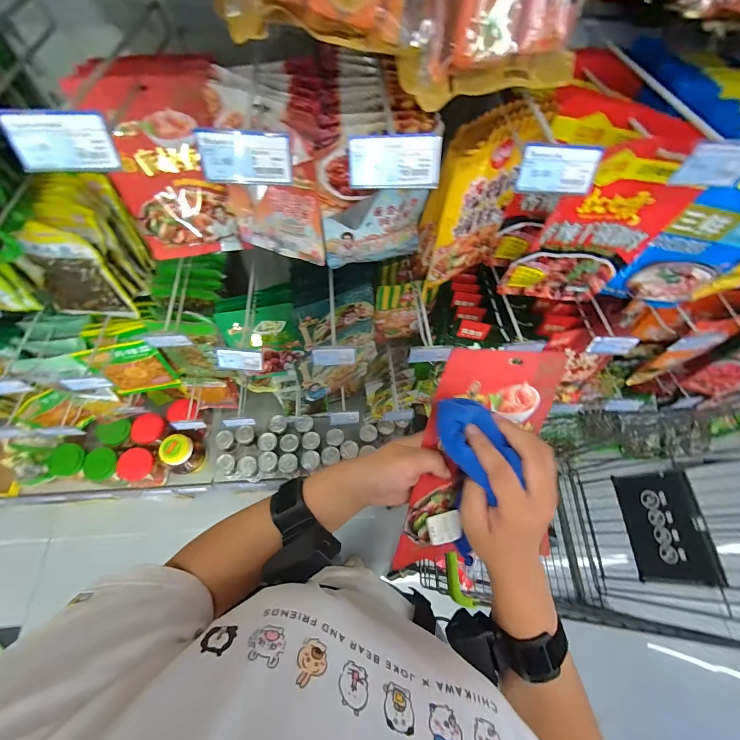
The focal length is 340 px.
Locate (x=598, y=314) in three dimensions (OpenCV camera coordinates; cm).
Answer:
(48.6, -11.7, 73.1)

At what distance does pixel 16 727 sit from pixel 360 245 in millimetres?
525

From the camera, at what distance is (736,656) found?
1177 mm

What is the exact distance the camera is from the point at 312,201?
462 millimetres

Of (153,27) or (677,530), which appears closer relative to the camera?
(153,27)

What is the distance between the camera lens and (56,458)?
1.131 meters

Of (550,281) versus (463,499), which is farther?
(550,281)

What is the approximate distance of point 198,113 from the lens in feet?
1.412

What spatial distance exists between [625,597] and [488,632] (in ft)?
2.706

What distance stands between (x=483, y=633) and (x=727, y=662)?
1.651m

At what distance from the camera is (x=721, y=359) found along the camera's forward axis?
2.997 feet

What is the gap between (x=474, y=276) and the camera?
30.86 inches

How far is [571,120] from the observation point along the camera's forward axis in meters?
0.453

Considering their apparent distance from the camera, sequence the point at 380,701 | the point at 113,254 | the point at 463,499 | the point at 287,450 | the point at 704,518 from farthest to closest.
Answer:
the point at 287,450
the point at 704,518
the point at 113,254
the point at 463,499
the point at 380,701

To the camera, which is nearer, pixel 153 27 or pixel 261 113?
pixel 261 113

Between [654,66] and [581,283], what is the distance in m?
0.293

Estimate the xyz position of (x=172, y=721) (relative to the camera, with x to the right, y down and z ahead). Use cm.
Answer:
(-9.4, 16.7, 15.6)

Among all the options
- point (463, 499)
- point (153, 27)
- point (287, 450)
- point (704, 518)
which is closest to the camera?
point (463, 499)

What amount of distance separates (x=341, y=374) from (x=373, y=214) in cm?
43.0

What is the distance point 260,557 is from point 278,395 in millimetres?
769

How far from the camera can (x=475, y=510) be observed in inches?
11.24

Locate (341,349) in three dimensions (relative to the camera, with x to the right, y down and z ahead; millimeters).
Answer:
(-53, -36, 624)

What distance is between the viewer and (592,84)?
50.6cm
